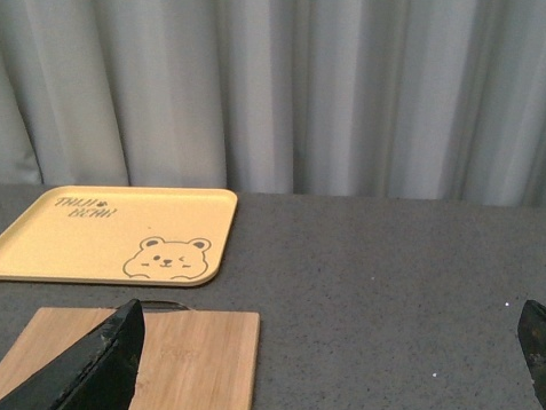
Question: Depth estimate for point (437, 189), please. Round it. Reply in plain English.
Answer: Point (437, 189) is at a depth of 71 centimeters.

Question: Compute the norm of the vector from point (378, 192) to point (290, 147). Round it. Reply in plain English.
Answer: The distance of point (378, 192) from point (290, 147) is about 17 centimeters.

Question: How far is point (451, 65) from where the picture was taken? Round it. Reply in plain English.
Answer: Measured from the camera, point (451, 65) is 62 centimeters away.

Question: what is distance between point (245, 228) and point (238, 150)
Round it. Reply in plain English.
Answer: The Euclidean distance from point (245, 228) to point (238, 150) measures 14 centimeters.

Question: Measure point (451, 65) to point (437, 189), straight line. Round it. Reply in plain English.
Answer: From point (451, 65) to point (437, 189) it is 19 centimeters.

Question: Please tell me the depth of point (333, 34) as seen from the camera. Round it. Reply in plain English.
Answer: Point (333, 34) lies at roughly 63 centimeters from the camera.

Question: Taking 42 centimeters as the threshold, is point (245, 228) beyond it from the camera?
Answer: Yes.

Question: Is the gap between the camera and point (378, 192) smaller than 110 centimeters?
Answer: Yes.

